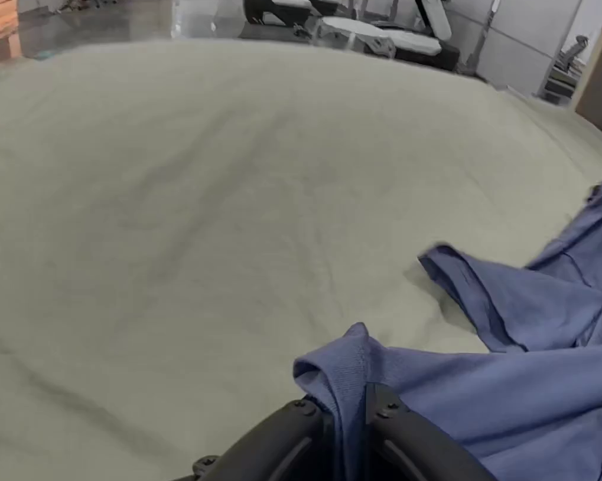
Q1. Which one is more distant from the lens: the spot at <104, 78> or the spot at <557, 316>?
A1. When the spot at <104, 78> and the spot at <557, 316> are compared by camera distance, the farther is the spot at <104, 78>.

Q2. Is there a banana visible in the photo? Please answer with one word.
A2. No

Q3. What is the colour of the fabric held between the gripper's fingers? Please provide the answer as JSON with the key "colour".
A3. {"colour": "blue"}

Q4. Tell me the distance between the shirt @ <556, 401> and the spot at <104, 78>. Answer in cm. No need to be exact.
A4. The straight-line distance between the shirt @ <556, 401> and the spot at <104, 78> is 69 cm.

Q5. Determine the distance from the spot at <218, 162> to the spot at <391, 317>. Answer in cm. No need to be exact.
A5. The straight-line distance between the spot at <218, 162> and the spot at <391, 317> is 22 cm.

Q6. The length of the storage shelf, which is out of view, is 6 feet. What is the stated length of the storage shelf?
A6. The stated length of the storage shelf is 6 feet.

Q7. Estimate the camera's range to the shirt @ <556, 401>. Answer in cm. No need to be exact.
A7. The distance from the camera to the shirt @ <556, 401> is 13 cm.

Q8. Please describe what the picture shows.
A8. A black gripper holds part of a crumpled blue fabric item above a surface covered with a pale cloth, with various equipment visible in the background.

